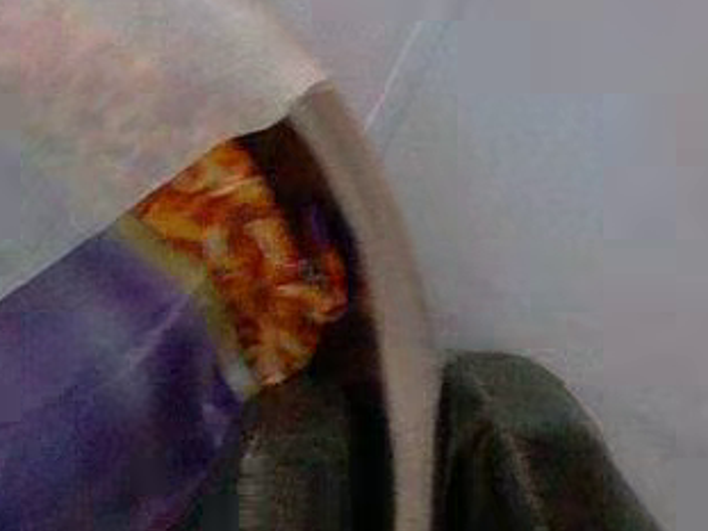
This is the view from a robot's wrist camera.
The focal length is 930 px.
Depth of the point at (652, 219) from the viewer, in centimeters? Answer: 10.5 centimeters
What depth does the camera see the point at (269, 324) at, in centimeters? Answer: 9.1 centimeters
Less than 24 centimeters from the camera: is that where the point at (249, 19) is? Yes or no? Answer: yes
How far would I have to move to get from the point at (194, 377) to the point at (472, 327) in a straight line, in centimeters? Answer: 3.3 centimeters
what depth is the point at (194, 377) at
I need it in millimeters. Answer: 89 millimeters
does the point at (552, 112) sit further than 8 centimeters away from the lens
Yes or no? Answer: yes
